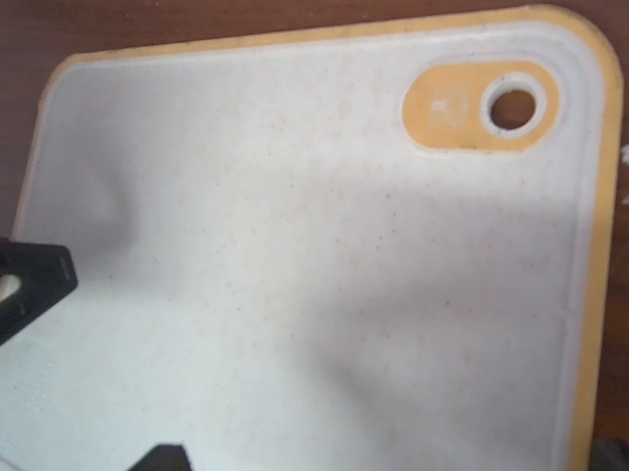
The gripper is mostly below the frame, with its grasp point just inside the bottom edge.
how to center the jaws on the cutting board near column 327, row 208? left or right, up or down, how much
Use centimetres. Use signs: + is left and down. (1.5, -3.1)
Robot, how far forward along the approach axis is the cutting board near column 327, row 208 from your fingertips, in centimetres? 5.8
